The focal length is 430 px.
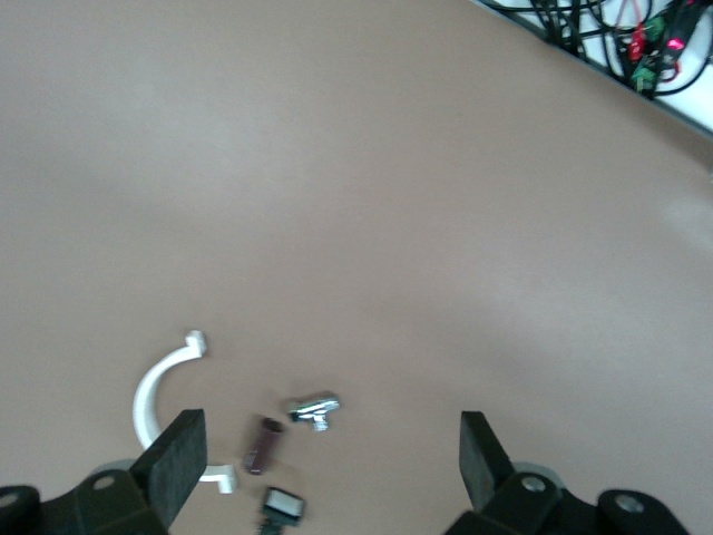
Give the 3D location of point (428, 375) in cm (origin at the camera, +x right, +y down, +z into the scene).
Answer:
(8.5, 12.7, 53.4)

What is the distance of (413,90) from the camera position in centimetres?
50.0

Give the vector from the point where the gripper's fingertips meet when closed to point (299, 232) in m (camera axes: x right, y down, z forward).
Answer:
(-0.062, -0.110, 0.349)

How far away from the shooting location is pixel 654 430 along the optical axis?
549 millimetres

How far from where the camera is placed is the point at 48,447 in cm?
53.1

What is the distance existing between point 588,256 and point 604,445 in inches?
9.62

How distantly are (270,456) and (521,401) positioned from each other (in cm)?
32.4

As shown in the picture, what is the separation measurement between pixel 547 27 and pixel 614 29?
0.068 meters

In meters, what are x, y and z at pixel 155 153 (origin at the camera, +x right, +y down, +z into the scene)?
(-0.238, -0.139, 0.500)

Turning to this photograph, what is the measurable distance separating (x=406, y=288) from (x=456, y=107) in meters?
0.220

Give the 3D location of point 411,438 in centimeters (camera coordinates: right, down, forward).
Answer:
(6.5, 20.9, 54.2)

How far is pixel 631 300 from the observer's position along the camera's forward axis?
531 millimetres

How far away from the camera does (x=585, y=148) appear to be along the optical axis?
1.675ft

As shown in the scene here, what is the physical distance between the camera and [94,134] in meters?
0.496

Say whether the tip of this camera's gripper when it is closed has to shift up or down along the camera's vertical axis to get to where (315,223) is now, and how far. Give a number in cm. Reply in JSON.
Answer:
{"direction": "up", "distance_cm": 12.0}

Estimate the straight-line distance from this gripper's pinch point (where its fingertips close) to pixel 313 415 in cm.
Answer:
37.2

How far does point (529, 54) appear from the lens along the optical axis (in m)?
0.498

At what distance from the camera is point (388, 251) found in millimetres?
518

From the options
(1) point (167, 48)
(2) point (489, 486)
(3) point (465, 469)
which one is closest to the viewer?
(2) point (489, 486)

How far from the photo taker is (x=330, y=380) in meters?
0.532

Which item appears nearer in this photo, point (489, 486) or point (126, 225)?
point (489, 486)

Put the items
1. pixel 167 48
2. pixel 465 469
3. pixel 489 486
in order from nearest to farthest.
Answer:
pixel 489 486
pixel 465 469
pixel 167 48

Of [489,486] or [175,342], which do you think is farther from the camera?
[175,342]

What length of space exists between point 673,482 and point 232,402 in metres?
0.576

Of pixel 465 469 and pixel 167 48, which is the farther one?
pixel 167 48

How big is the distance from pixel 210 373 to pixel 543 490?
48.9 centimetres

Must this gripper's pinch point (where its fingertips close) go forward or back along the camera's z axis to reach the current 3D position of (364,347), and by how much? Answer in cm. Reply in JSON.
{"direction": "forward", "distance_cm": 36.5}
